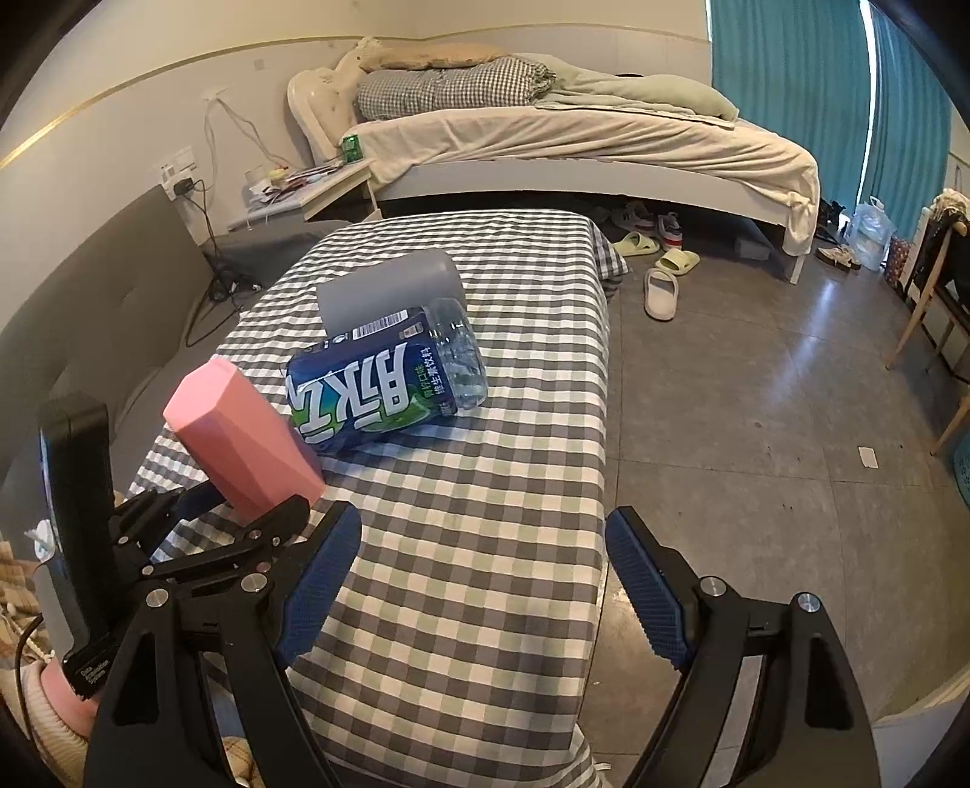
Distance of the blue plastic bottle @ [409, 368] from the lens? I need it in inches. No need to be exact. Leave out the unit.
8

Could you tell me whether the blue plastic bottle @ [409, 368] would fit into a gap 5.3 inches wide? Write 1 for yes and 0 for no.
1

